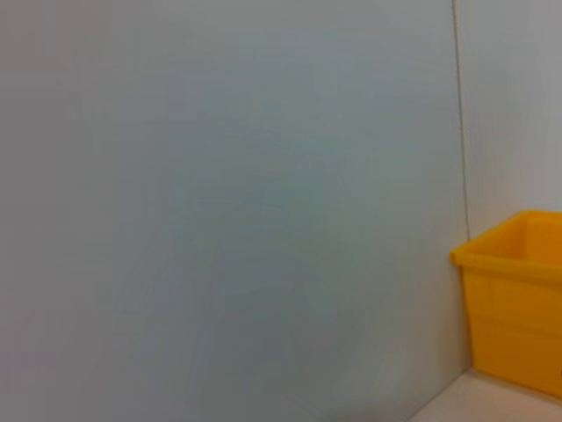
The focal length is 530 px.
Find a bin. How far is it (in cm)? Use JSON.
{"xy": [510, 265], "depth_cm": 42.7}
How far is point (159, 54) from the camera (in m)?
0.27
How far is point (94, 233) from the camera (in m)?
0.25
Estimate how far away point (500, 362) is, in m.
0.47
